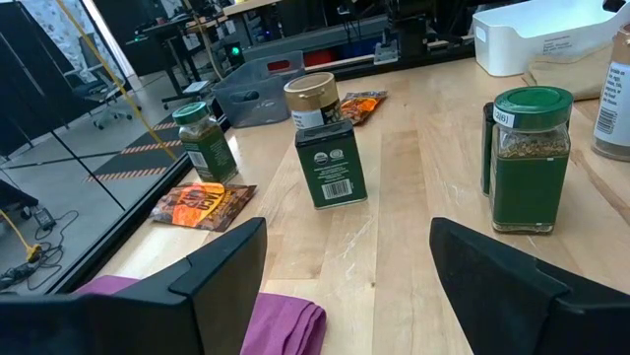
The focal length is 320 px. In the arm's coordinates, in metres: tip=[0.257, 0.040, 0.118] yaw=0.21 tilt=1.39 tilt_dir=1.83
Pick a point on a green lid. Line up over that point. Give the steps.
Green lid: pixel (533, 108)
Going straight down, the gripper lands: below the image
Offset right in the image ≈ 0.125 m
Offset up in the image ≈ 0.113 m
Image right, in the arm's axes = (cos(yaw), sin(yaw)) = (cos(0.21), sin(0.21)) = (0.978, 0.208)
Image up, in the arm's axes = (-sin(yaw), cos(yaw)) = (-0.208, 0.978)
Move = offset right × image right + offset up × image up = 0.125 × (0.978, 0.208) + 0.113 × (-0.208, 0.978) = (0.099, 0.137) m
Goal = tip + move = (0.257, 0.040) + (0.099, 0.137) = (0.356, 0.177) m
Length of the move = √(0.099² + 0.137²) = 0.169 m
Lined up before moving (within 0.02 m)? 0.169 ≥ 0.02, so no
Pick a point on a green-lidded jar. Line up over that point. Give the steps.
Green-lidded jar: pixel (202, 137)
Going straight down, the gripper lands: below the image
Offset right in the image ≈ -0.175 m
Offset up in the image ≈ 0.292 m
Image right, in the arm's axes = (cos(yaw), sin(yaw)) = (cos(0.21), sin(0.21)) = (0.978, 0.208)
Image up, in the arm's axes = (-sin(yaw), cos(yaw)) = (-0.208, 0.978)
Move = offset right × image right + offset up × image up = -0.175 × (0.978, 0.208) + 0.292 × (-0.208, 0.978) = (-0.232, 0.249) m
Goal = tip + move = (0.257, 0.040) + (-0.232, 0.249) = (0.025, 0.289) m
Length of the move = √((-0.232)² + 0.249²) = 0.340 m
Lined up before moving (within 0.02 m)? 0.340 ≥ 0.02, so no
